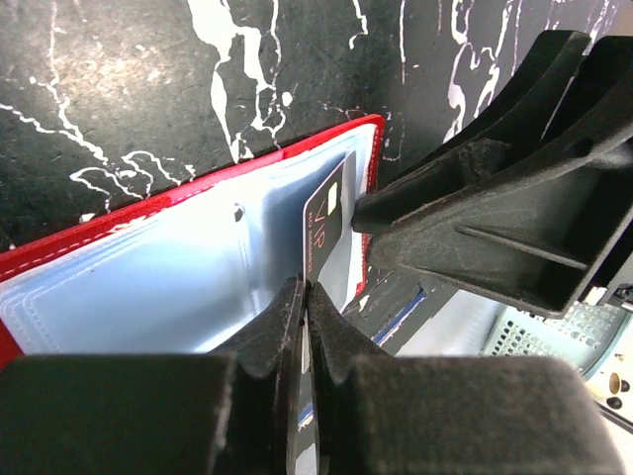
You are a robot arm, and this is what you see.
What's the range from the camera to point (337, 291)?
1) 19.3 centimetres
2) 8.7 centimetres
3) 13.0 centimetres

1

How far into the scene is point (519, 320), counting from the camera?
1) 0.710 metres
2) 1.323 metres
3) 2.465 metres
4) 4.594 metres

1

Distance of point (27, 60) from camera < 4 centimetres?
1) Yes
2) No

2

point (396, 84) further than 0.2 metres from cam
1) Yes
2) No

2

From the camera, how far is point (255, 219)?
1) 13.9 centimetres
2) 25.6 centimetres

1

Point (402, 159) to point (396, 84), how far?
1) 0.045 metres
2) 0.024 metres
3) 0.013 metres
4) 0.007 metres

1

